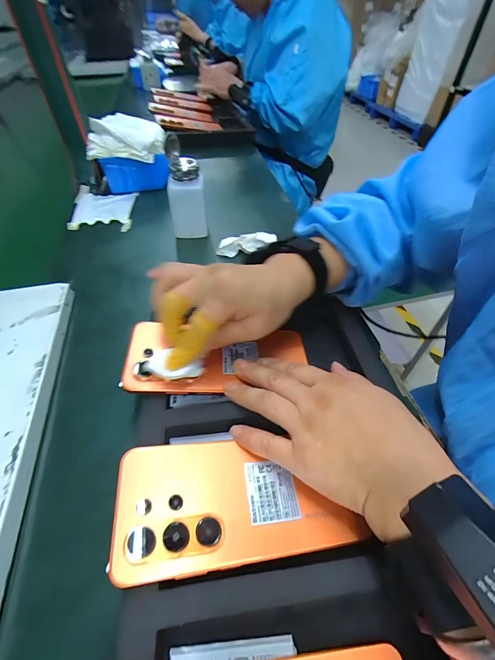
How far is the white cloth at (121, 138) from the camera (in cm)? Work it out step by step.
Edge pixels: (87, 135), (164, 139)
True span: about 13.7 cm
Apparent span = sqrt((164 - 87)^2 + (139 - 135)^2) = 77 px
Focal length: about 310 px
Depth = focal length * true span / apparent span = 310 * 13.7 / 77 = 55.2 cm
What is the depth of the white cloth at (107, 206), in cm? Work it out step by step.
Edge pixels: (67, 228), (138, 194)
True span: about 13.5 cm
Apparent span = sqrt((138 - 67)^2 + (228 - 194)^2) = 79 px
Depth = focal length * true span / apparent span = 310 * 13.5 / 79 = 53.0 cm
